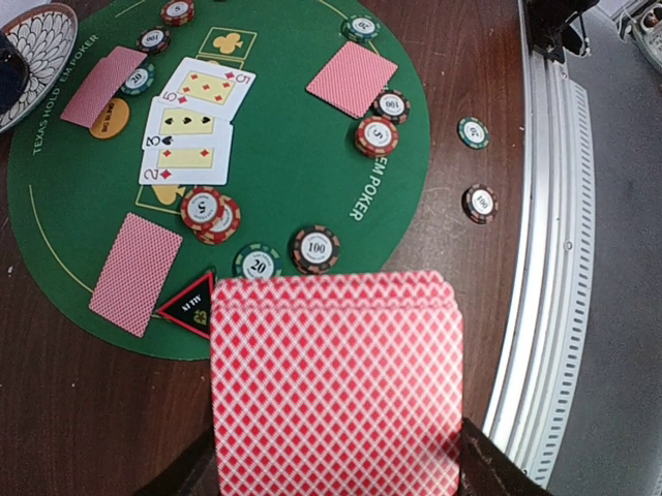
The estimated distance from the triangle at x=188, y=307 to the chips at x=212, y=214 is eight centimetres.
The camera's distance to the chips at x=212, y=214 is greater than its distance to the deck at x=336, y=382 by twenty-one centimetres.
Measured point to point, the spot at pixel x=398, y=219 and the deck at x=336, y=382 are twenty-six centimetres apart.
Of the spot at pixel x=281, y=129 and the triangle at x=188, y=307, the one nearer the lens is the triangle at x=188, y=307.
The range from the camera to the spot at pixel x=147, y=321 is twenty-seven centimetres.
